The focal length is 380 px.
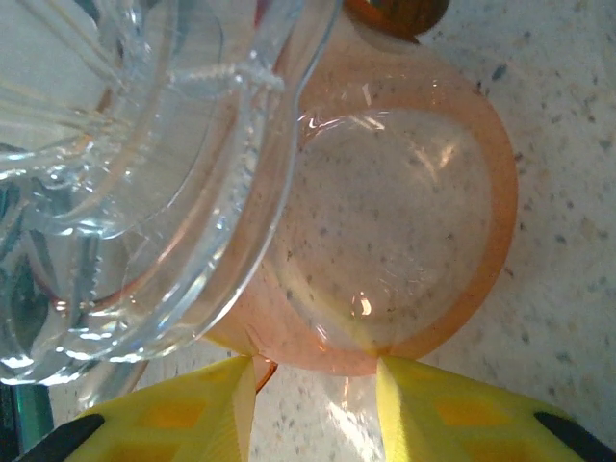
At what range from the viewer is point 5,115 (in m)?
0.28

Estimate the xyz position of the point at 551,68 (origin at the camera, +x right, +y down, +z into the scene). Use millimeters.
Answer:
(70, -48, 108)

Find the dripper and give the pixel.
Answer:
(125, 144)

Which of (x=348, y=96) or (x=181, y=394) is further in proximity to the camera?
(x=348, y=96)

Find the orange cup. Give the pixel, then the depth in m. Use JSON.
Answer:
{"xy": [491, 221], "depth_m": 0.109}

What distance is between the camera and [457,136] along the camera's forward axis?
0.395 ft

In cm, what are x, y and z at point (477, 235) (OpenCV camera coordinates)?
(5.0, 0.0, 11.0)

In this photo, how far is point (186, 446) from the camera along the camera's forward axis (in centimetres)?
5.5

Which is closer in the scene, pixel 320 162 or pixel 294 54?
pixel 320 162

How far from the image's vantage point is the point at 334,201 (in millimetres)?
145

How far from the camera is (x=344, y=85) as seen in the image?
0.15 meters

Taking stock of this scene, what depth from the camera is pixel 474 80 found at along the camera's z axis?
0.397 feet

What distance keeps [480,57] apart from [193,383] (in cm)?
12.7

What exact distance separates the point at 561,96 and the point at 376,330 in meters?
0.09

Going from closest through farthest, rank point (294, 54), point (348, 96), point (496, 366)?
point (496, 366), point (348, 96), point (294, 54)

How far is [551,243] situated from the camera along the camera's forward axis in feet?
0.32

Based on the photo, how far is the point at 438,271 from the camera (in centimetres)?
11.5

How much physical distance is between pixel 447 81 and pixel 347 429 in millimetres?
119

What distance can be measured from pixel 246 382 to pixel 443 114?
0.334ft
